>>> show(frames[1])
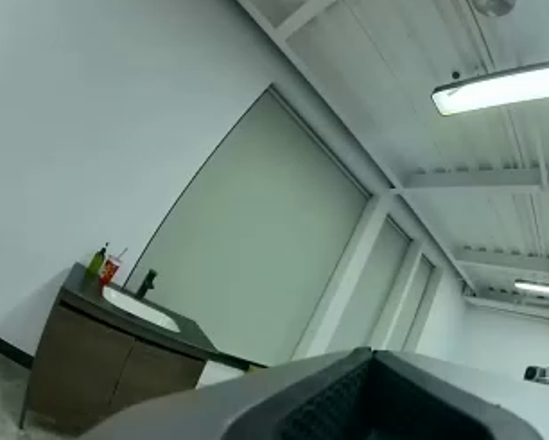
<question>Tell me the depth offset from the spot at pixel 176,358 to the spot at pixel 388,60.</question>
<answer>37 cm</answer>
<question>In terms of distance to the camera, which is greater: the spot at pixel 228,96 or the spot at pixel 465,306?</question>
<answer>The spot at pixel 465,306</answer>
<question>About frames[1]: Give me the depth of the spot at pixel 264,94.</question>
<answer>213 cm</answer>
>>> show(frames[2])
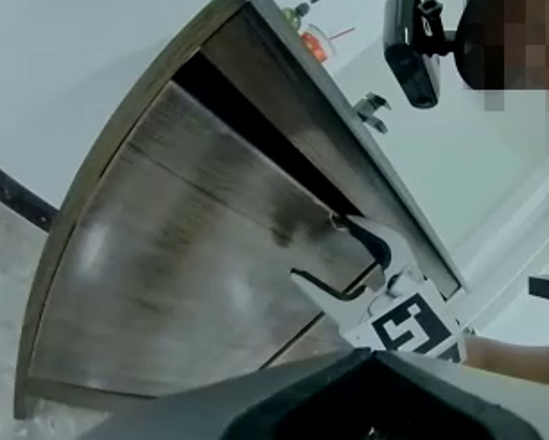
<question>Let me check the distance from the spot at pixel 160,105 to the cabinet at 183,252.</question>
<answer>15 cm</answer>
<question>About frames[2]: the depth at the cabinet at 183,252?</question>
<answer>30 cm</answer>
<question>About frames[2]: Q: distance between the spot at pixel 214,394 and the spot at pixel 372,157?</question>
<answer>27 cm</answer>
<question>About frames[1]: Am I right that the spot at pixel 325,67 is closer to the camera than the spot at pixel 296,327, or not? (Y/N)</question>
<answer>Y</answer>
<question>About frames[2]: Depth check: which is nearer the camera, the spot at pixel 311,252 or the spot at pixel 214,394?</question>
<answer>The spot at pixel 214,394</answer>
